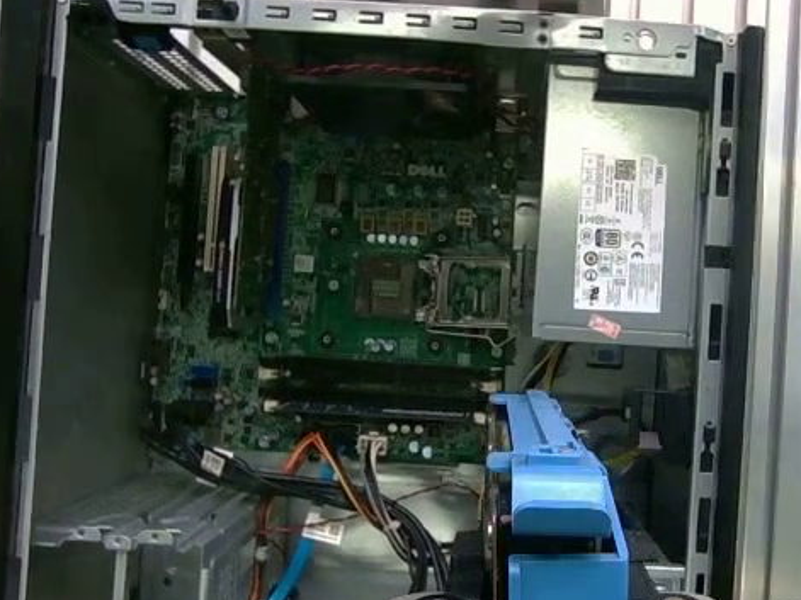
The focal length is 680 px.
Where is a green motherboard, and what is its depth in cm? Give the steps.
Location: (337, 254)
Edges: (162, 267), (511, 298)
Apparent size = sqrt((511 - 162)^2 + (298 - 267)^2) = 350 px
True size: about 24.3 cm
Distance = focal length * true size / apparent size = 680 * 24.3 / 350 = 47.2 cm
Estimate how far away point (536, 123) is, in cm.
42.7
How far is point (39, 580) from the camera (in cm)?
32.6
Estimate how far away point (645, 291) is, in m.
0.329
